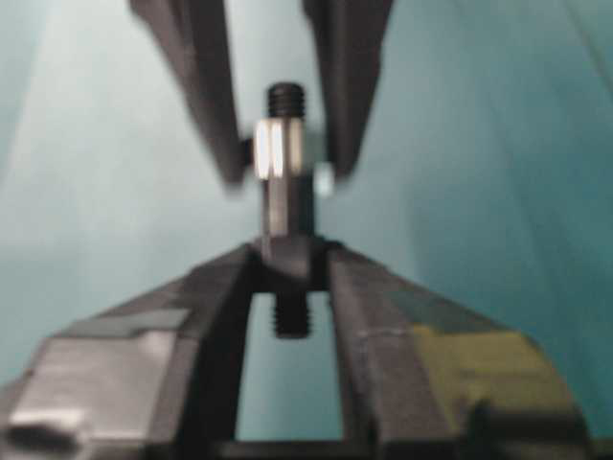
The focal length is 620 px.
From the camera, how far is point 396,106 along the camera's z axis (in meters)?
0.28

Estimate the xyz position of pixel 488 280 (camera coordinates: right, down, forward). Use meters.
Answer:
(0.071, 0.016, 0.237)

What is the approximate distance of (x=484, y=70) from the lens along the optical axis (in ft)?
0.92

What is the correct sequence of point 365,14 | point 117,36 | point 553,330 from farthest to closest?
point 117,36
point 553,330
point 365,14

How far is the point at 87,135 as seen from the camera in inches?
11.45

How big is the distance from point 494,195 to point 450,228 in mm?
23

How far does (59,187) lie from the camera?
278 mm

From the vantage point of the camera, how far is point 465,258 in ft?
0.79

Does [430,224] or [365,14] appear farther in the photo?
[430,224]

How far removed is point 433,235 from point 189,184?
0.353ft

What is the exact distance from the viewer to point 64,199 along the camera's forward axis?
27.5cm

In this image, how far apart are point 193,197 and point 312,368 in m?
0.09

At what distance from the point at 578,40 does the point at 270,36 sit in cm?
14.0

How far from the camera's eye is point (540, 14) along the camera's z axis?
0.942 ft

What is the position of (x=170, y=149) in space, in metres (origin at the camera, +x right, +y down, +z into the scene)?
(-0.060, -0.041, 0.284)

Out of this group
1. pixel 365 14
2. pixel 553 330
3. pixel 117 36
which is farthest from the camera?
pixel 117 36

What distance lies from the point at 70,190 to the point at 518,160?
194 mm

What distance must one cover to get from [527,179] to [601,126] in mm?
41

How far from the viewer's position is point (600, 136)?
0.849 ft

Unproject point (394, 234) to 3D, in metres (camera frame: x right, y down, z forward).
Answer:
(0.037, -0.002, 0.250)

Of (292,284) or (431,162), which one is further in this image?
(431,162)

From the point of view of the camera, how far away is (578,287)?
0.23 m

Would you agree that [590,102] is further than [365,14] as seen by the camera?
Yes
